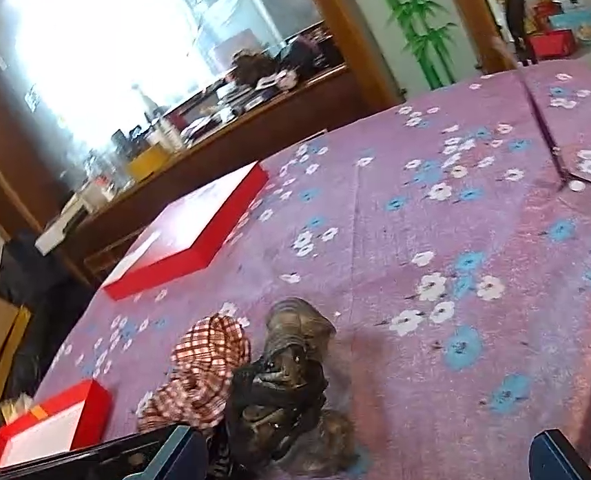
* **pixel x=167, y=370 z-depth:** 396 mm.
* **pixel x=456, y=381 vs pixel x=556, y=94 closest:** Pixel x=456, y=381.
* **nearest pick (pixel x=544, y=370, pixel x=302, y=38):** Pixel x=544, y=370.
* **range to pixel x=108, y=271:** 1361 mm.
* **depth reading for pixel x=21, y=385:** 1031 mm.
